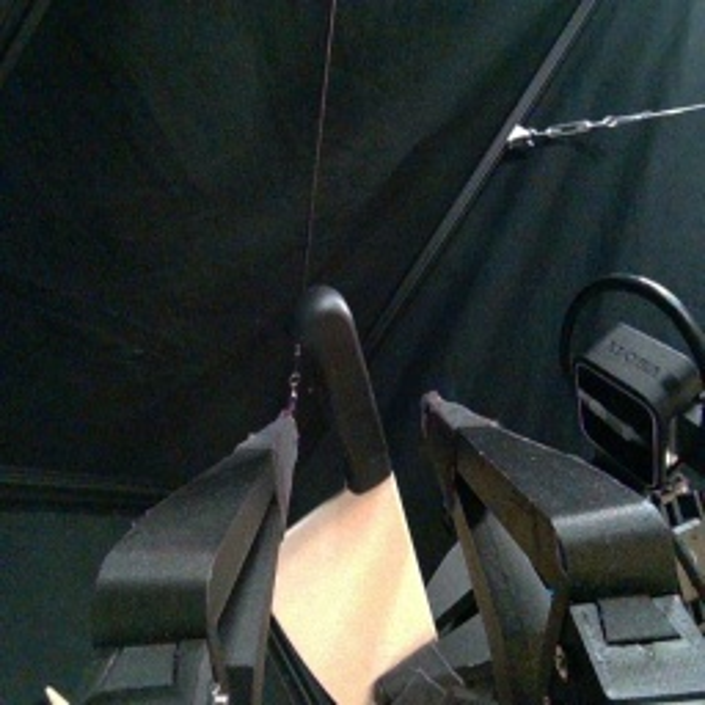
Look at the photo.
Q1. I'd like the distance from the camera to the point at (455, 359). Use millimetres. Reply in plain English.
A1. From where the picture was taken, the point at (455, 359) is about 844 mm away.

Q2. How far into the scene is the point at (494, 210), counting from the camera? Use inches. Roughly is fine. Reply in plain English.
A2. Seen from the camera, the point at (494, 210) lies at a depth of 33 in.

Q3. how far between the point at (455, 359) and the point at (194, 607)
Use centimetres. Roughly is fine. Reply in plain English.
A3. The distance from the point at (455, 359) to the point at (194, 607) is 81 cm.

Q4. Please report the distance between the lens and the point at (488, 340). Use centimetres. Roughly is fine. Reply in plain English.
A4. The point at (488, 340) is at a depth of 82 cm.

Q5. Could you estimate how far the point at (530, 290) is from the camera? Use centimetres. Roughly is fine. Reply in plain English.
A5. The camera sees the point at (530, 290) at a depth of 80 cm.

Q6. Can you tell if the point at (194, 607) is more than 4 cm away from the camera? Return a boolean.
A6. True

